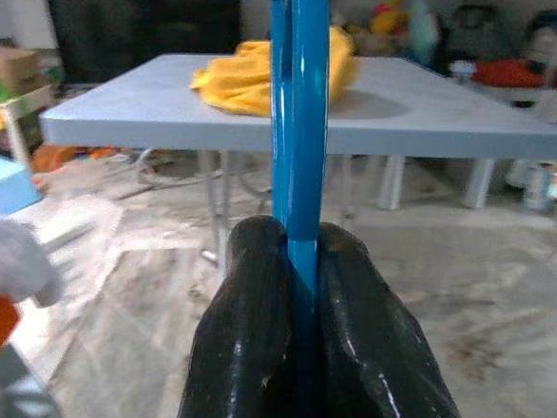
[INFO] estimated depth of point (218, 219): 102.4 cm
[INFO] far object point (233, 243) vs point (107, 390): point (107, 390)
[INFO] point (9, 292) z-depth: 49.7 cm
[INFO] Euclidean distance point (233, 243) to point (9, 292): 54.8 cm
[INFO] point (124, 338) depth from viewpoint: 109.3 cm
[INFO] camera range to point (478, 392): 97.5 cm
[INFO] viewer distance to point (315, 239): 7.7 cm
